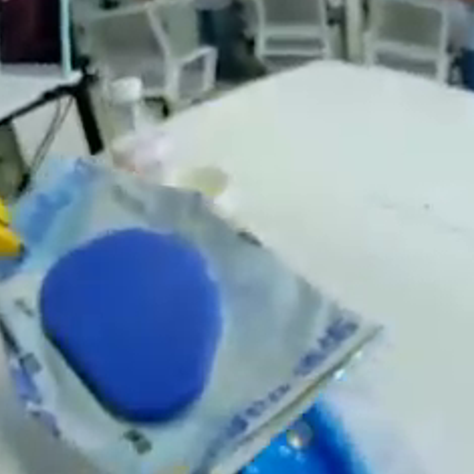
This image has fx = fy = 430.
Distance of the blue pad pack at pixel (x=130, y=305) from the lens? Roughly is fine. Use a full sentence.
The blue pad pack at pixel (x=130, y=305) appears at a camera distance of 19 cm.
Compared to 10 cm, is the blue pad pack at pixel (x=130, y=305) wider?
nope
